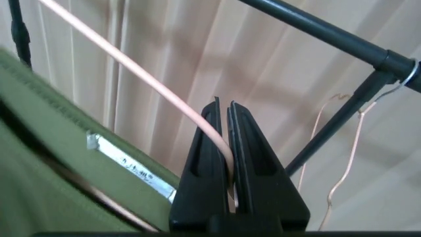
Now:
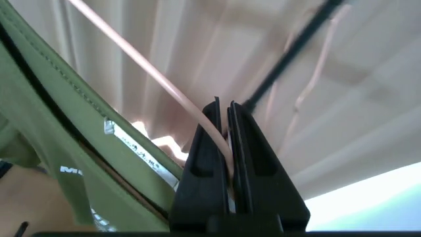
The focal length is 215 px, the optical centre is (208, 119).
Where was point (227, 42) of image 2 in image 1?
[255, 115]
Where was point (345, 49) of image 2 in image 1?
[375, 128]
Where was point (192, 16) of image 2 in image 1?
[225, 90]
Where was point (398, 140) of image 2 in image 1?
out of view
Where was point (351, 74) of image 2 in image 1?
[385, 153]
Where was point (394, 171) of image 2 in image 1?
out of view
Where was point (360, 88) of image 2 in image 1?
[397, 169]
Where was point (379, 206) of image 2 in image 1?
out of view
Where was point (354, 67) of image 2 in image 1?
[388, 147]
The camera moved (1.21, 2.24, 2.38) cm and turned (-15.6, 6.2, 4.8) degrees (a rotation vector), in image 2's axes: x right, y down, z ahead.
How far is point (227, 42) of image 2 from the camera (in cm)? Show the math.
Same point in image 1: (255, 115)
Lens distortion: small
With the camera's turn undone = (255, 115) rotated by (15.6, -6.2, -4.8) degrees = (230, 52)
Disparity in y = 52 - 42 = 10 px
Pixels from centre = 52 - 119 = -67 px
Depth = (focal length * move down - pixels from centre * move ahead) / disparity = (215 * 2.24 - (-67) * 2.38) / 10 = (481.6 - (-159.46)) / 10 = 641.06 / 10 = 64.1 cm
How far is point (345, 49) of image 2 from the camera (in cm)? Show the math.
Same point in image 1: (375, 128)
Lens distortion: small
With the camera's turn undone = (375, 128) rotated by (15.6, -6.2, -4.8) degrees = (343, 57)
Disparity in y = 57 - 49 = 8 px, too small to triangulate
Estimated depth ~ 62.3 cm
